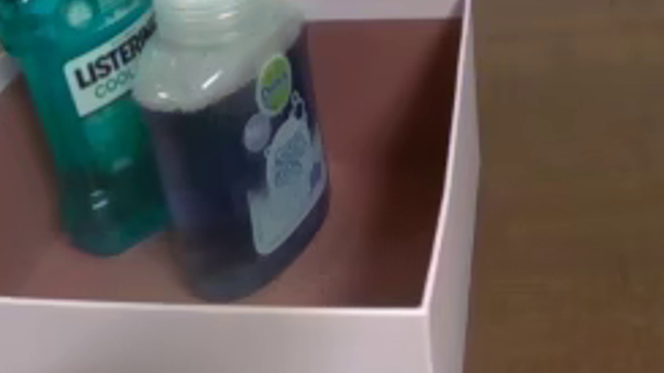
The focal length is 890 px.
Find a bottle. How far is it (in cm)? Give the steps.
Pixel: (224, 72)
Opposite edges: (136, 83), (305, 55)
Size in the image = sqrt((305 - 136)**2 + (83 - 55)**2) = 171 px
Physical size ~ 6.6 cm
Distance = focal length * physical size / size in the image = 890 * 6.6 / 171 = 34.4 cm
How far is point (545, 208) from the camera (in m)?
0.387
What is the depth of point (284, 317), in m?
0.215
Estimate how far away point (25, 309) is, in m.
0.232
